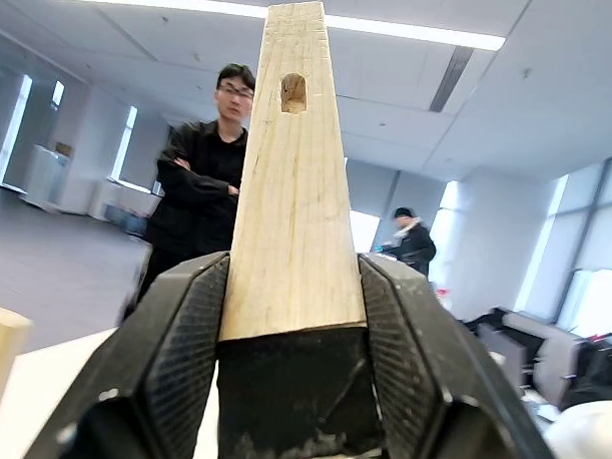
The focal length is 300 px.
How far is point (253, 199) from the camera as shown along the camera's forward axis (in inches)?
4.25

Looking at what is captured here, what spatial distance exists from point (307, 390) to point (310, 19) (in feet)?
0.566

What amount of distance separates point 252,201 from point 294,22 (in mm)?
112

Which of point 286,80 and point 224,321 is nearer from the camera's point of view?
point 224,321

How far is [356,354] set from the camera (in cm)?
8.0

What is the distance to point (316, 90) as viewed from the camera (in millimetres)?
134

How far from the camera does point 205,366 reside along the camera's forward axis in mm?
73

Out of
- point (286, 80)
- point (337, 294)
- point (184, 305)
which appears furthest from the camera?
point (286, 80)

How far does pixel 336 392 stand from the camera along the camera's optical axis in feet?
0.255

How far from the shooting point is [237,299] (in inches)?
3.41

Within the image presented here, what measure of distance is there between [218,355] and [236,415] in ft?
0.052

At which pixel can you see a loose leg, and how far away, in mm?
[291, 170], 114 mm

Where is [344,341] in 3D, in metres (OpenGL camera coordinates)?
(0.010, -0.030, -0.080)

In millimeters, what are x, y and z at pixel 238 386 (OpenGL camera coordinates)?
(-18, -42, -78)

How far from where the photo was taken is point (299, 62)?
14.3cm

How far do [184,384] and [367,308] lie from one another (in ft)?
0.159

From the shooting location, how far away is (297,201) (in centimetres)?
10.6

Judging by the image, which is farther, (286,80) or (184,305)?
(286,80)
